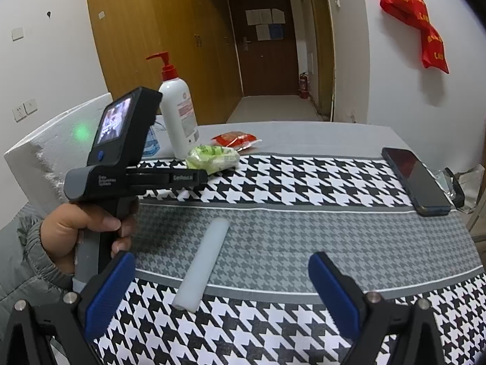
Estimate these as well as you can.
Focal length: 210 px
- Does the white foam cylinder at [203, 264] fit in 0.009 m of space side to side?
a) No b) Yes
- a) No
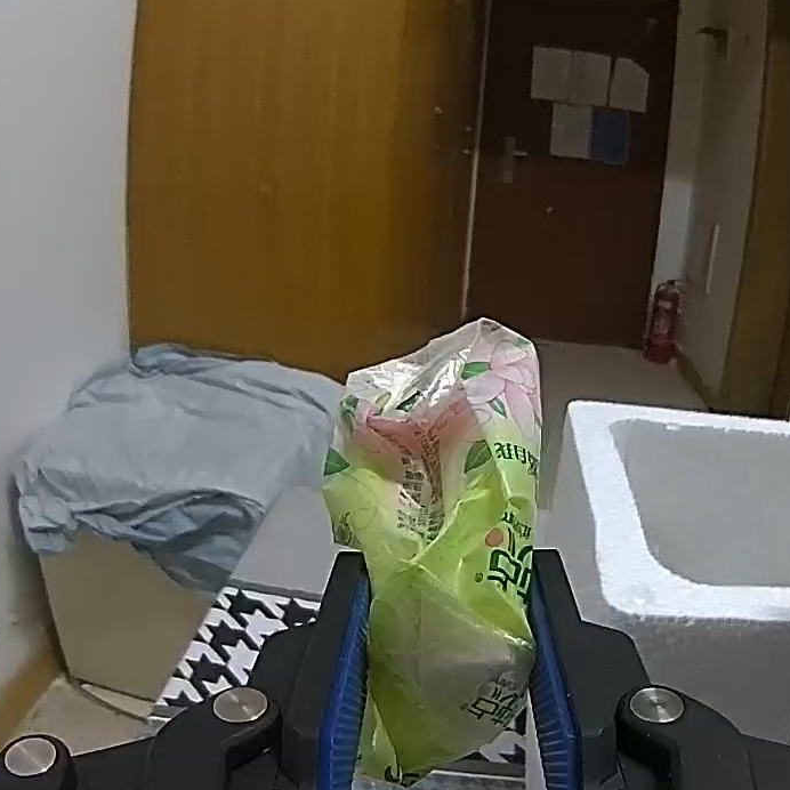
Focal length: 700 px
- Does the green tissue pack at [440, 508] fit in 0.068 m of space side to side?
a) No b) Yes
- b) Yes
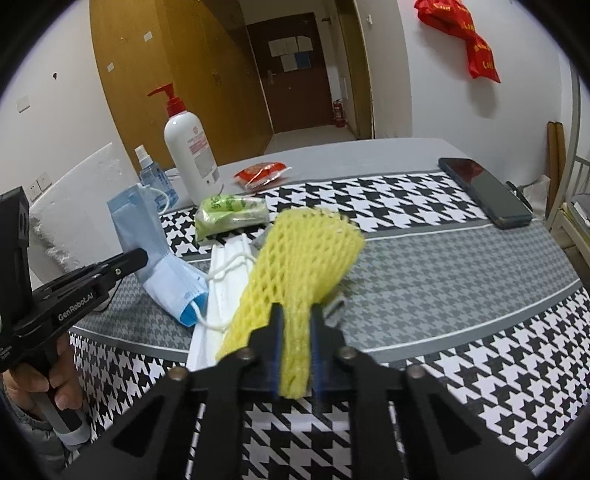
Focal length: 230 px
- Does the green packet at [229, 214] fit in 0.064 m of space side to side?
a) No b) Yes
- b) Yes
